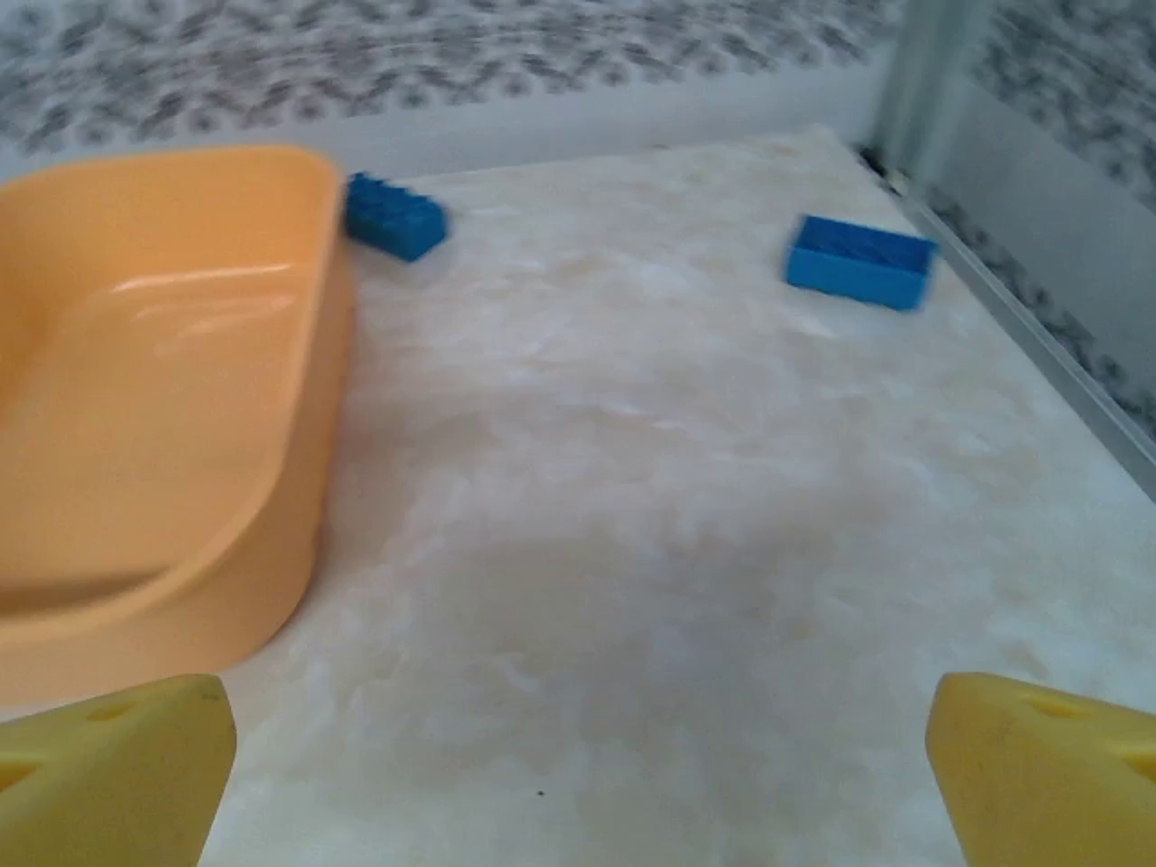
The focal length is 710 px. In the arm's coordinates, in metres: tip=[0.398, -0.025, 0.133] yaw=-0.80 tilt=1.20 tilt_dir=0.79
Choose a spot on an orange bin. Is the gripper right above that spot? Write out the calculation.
Orange bin: at (145, 418)
Going straight down, the gripper lands: below the picture
Offset right in the picture: about -0.190 m
Offset up in the picture: about 0.175 m
Picture right, in the arm's axes = (cos(yaw), sin(yaw)) = (cos(-0.80), sin(-0.80)) = (0.697, -0.717)
Picture up, in the arm's axes = (-sin(yaw), cos(yaw)) = (0.717, 0.697)
Move = offset right * picture right + offset up * picture up = -0.190 * (0.697, -0.717) + 0.175 * (0.717, 0.697) = (-0.007, 0.258) m
New position = tip + move = (0.398, -0.025) + (-0.007, 0.258) = (0.391, 0.233) m
Length of the move = sqrt((-0.007)^2 + 0.258^2) = 0.258 m
Lined up (within 0.02 m)? 0.258 >= 0.02, so no
